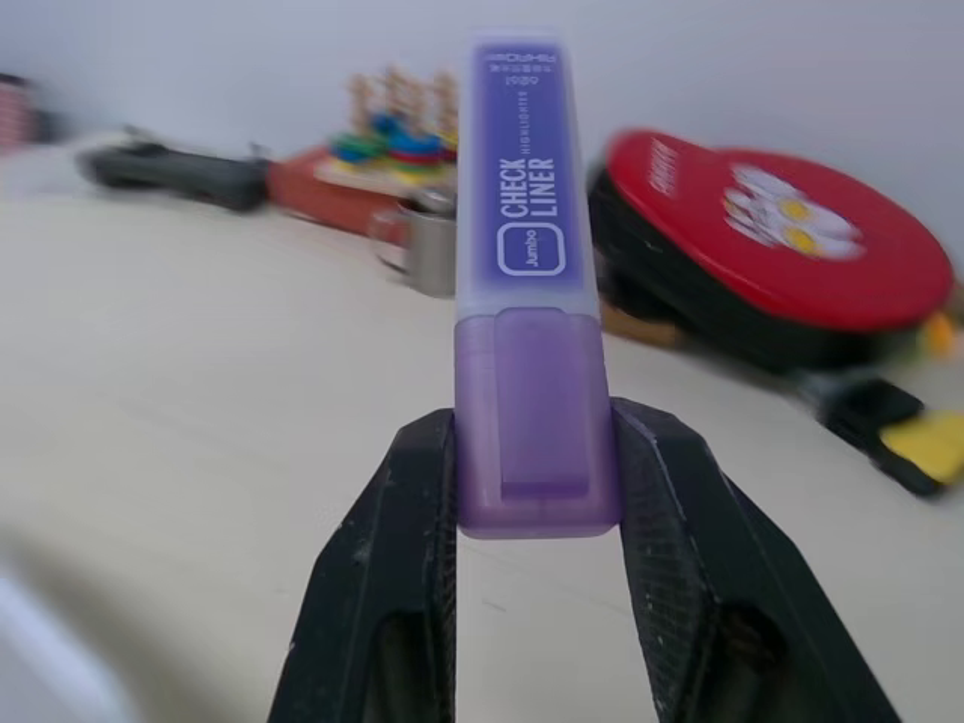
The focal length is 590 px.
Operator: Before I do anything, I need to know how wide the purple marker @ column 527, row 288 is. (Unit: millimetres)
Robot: roughly 25 mm
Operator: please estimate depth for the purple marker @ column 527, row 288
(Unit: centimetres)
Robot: roughly 10.5 cm
